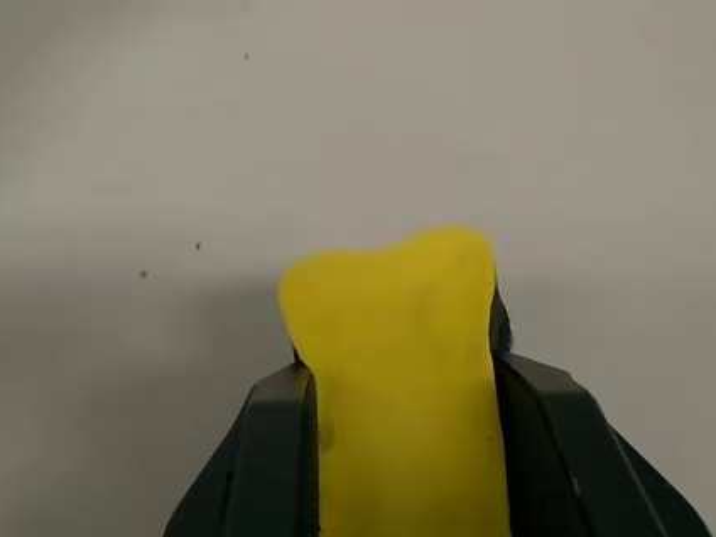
Tell me how far into the scene the point at (323,424) sits, measured from the camera. Measure in inches.

3.4 inches

How far is the point at (416,387) from me, looking through this camera? Measure in inches.

3.5 inches

What's the distance to the point at (510,367) from the camera position? Measure in inches.

3.5 inches

How far does the point at (657,500) lie from the point of view of this shot? Measure in inches.

2.5 inches

Give an estimate of the distance between the point at (510,367) and the point at (323,424). Measure in inches.

1.0 inches

i need the depth for the point at (380,471)
Measure in inches.

3.2 inches

What's the z-distance of the point at (436,277) from the camera? Measure in inches.

4.0 inches

How far does the camera sit from the point at (482,367)? Measure in inches.

3.5 inches

